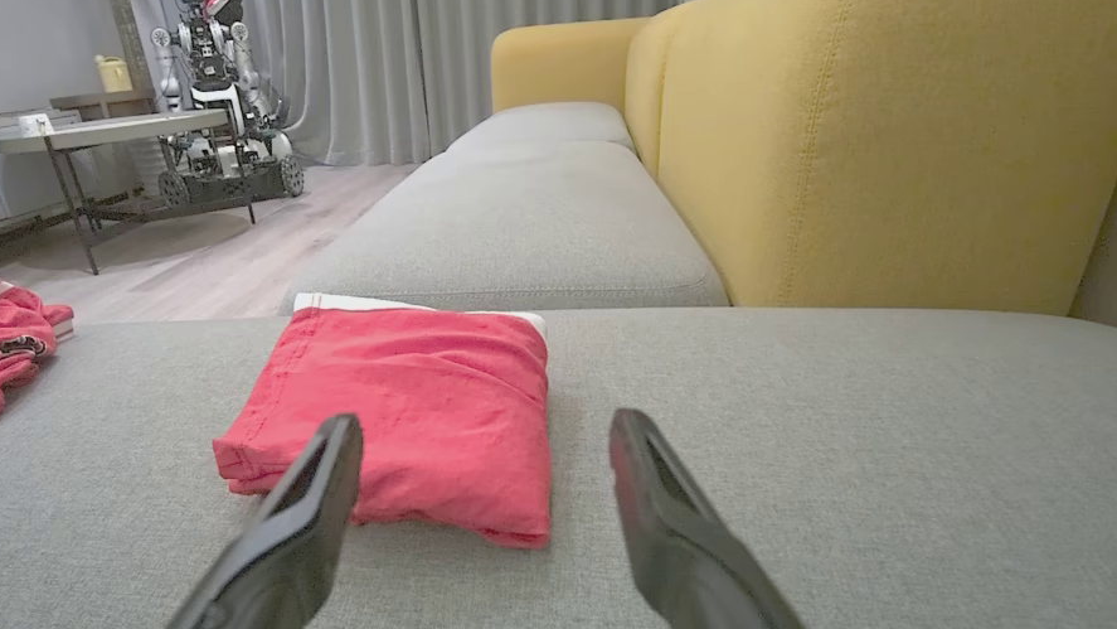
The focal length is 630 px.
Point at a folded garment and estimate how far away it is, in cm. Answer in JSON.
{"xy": [487, 425], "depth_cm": 28.2}
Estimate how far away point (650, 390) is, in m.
0.392
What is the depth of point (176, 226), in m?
2.722
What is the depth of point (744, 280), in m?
0.693
